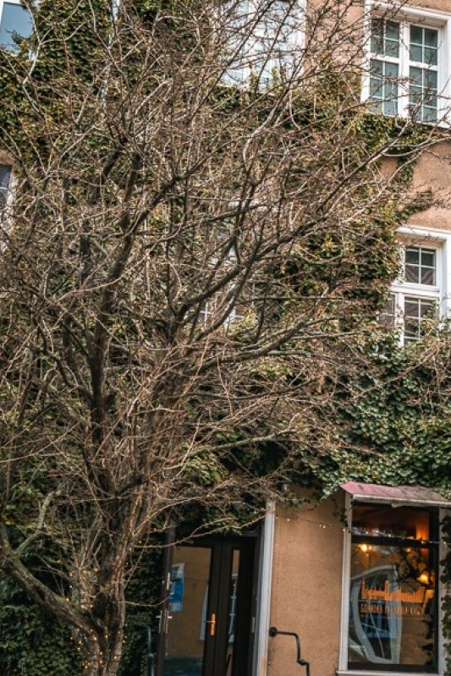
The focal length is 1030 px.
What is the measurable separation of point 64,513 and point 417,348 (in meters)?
5.30

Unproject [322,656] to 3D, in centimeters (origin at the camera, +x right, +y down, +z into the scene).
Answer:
(128, 411, 1376)

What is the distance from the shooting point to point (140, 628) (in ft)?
42.9

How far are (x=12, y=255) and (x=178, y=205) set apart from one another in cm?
138

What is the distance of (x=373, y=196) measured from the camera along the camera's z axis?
9.76 metres

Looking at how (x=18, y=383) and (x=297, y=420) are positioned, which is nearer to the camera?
(x=18, y=383)

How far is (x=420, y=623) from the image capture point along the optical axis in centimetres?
1429

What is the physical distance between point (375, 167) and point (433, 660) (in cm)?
665

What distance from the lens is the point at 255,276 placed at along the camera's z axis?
8740 millimetres

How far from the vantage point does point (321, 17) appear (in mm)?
9248

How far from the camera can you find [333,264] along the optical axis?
13.2 metres

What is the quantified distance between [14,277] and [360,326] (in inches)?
228

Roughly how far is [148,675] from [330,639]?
244 centimetres

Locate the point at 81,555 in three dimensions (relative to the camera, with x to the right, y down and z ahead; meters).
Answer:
(-1.12, 1.71, 8.52)

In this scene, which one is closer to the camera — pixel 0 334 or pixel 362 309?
pixel 0 334

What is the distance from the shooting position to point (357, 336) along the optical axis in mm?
11999

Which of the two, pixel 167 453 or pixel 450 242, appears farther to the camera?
pixel 450 242

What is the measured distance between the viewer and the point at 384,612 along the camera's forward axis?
46.6ft

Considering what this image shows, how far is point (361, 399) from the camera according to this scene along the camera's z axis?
1394 centimetres

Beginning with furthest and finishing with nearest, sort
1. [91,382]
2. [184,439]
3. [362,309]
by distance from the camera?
[362,309] → [184,439] → [91,382]

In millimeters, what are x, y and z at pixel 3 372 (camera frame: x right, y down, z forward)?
(-1680, 252, 8127)

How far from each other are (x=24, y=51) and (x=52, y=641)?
6.71 m

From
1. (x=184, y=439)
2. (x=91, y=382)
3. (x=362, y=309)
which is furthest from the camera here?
(x=362, y=309)
